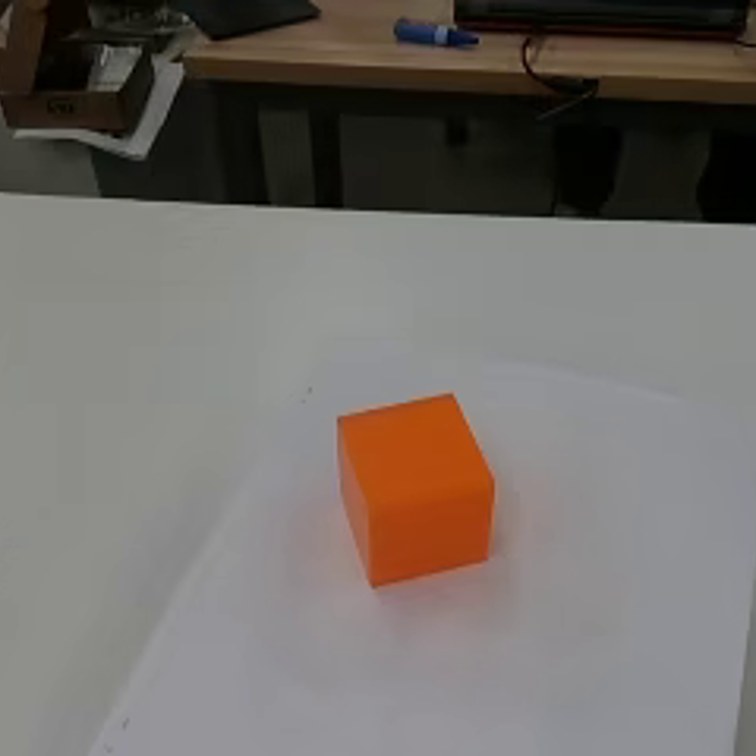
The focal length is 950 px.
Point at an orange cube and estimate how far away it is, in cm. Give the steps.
Position in the image: (417, 480)
Endpoints: (398, 404), (437, 573)
Apparent span = √((437 − 398)² + (573 − 404)²) = 173 px
Physical span ≈ 7.1 cm
Distance from the camera = focal length × physical span / apparent span = 950 × 7.1 / 173 = 39.0 cm
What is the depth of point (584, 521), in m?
0.409
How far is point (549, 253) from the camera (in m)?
0.701
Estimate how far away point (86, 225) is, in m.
0.765
